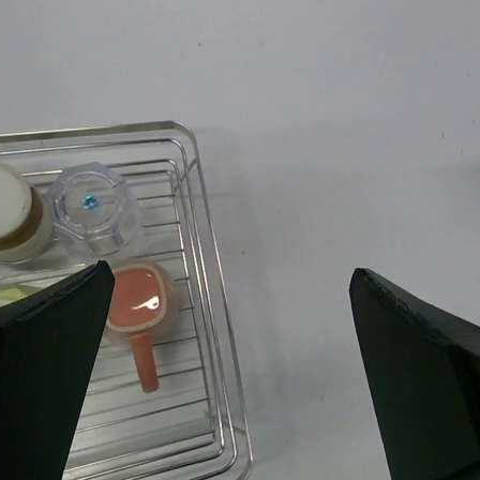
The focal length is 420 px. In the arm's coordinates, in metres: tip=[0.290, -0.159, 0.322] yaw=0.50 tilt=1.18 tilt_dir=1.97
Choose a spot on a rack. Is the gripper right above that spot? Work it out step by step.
Rack: at (178, 432)
Going straight down, the gripper lands at: (169, 323)
Offset right in the picture ~ 0.015 m
Offset up in the picture ~ -0.105 m
Picture right, in the arm's axes = (cos(yaw), sin(yaw)) = (cos(0.50), sin(0.50)) = (0.878, 0.479)
Picture up, in the arm's axes = (-sin(yaw), cos(yaw)) = (-0.479, 0.878)
Move = offset right * picture right + offset up * picture up = 0.015 * (0.878, 0.479) + (-0.105) * (-0.479, 0.878) = (0.063, -0.085) m
Target = tip + move = (0.290, -0.159) + (0.063, -0.085) = (0.353, -0.244) m
Distance to move = sqrt(0.063**2 + (-0.085)**2) = 0.106 m
Lined up (within 0.02 m)? 0.106 >= 0.02, so no
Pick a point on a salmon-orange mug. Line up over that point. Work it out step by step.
Salmon-orange mug: at (145, 302)
Going straight down, the gripper lands at: (169, 323)
Offset right in the picture ~ -0.027 m
Offset up in the picture ~ 0.008 m
Picture right, in the arm's axes = (cos(yaw), sin(yaw)) = (cos(0.50), sin(0.50)) = (0.878, 0.479)
Picture up, in the arm's axes = (-sin(yaw), cos(yaw)) = (-0.479, 0.878)
Move = offset right * picture right + offset up * picture up = -0.027 * (0.878, 0.479) + 0.008 * (-0.479, 0.878) = (-0.028, -0.006) m
Target = tip + move = (0.290, -0.159) + (-0.028, -0.006) = (0.262, -0.165) m
Distance to move = sqrt((-0.028)**2 + (-0.006)**2) = 0.029 m
Lined up to begin with (within 0.02 m)? 0.029 >= 0.02, so no
